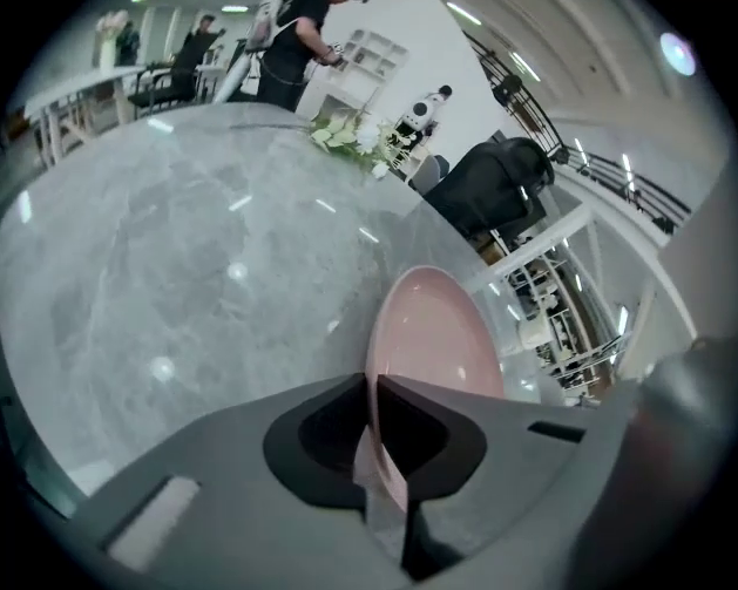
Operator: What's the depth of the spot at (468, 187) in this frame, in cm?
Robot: I'd say 56.6 cm.
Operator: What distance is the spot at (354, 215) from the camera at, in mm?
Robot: The camera is 235 mm from the spot at (354, 215).
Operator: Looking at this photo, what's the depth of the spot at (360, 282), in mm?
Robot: Approximately 185 mm.
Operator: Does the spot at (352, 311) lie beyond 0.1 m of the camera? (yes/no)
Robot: Yes
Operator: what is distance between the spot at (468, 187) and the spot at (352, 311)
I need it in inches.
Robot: The distance is about 28.1 in.
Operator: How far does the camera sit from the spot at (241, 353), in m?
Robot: The spot at (241, 353) sits about 0.097 m away.
